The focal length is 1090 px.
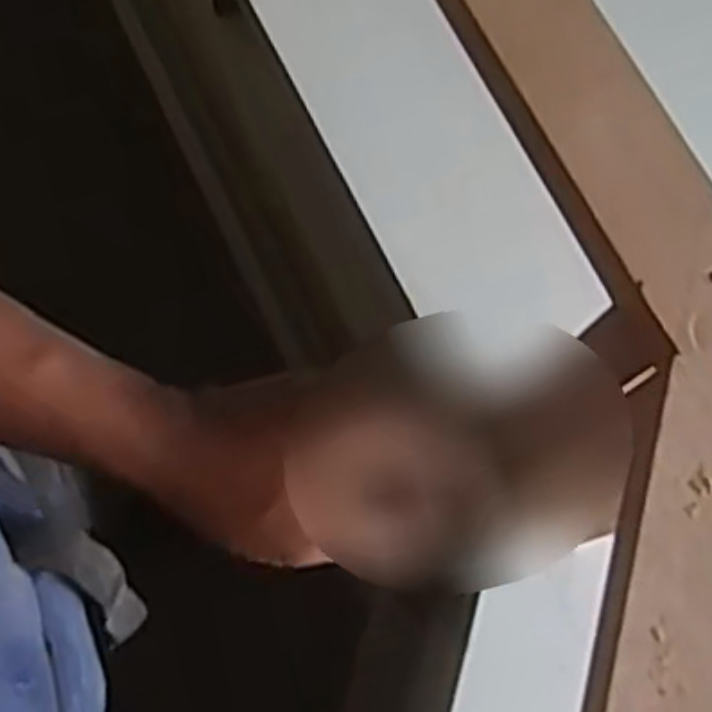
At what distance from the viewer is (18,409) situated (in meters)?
0.422

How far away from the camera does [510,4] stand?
0.420 metres

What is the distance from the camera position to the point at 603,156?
1.326 feet

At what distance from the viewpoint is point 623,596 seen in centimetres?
36.8

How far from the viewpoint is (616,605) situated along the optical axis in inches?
14.53

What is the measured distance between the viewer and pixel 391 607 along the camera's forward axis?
1.333 metres

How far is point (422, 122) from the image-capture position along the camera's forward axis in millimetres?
775

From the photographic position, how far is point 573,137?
40.7cm

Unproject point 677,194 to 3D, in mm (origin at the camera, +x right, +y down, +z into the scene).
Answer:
(116, -60, 400)

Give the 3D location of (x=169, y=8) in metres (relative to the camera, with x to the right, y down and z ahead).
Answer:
(-0.309, -0.577, 1.726)

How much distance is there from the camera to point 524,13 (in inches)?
16.48
